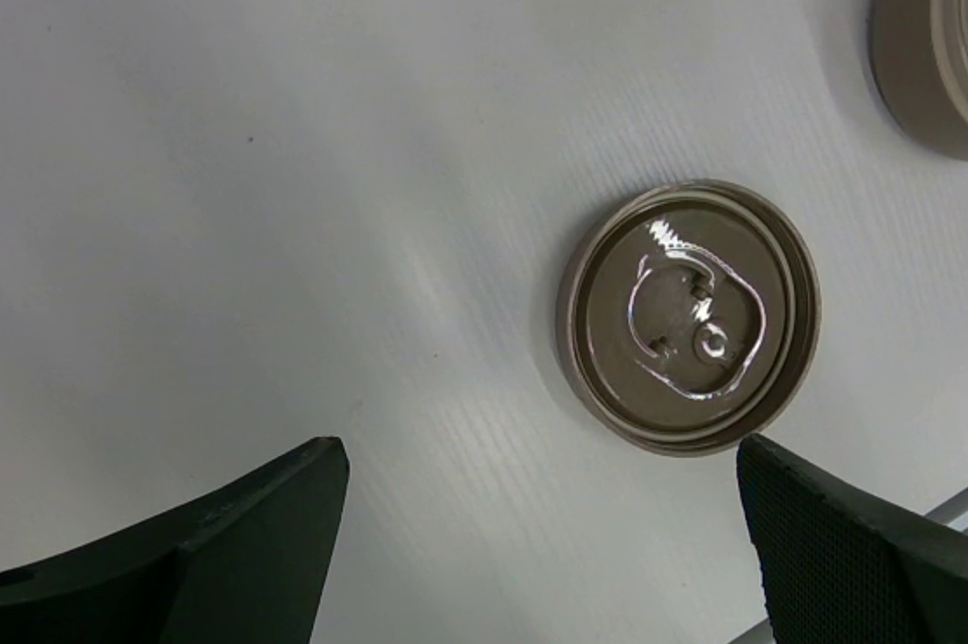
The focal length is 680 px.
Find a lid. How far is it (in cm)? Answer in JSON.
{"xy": [690, 300], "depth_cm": 29.4}
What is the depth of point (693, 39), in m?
0.280
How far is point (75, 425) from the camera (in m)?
0.248
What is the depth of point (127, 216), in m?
0.241
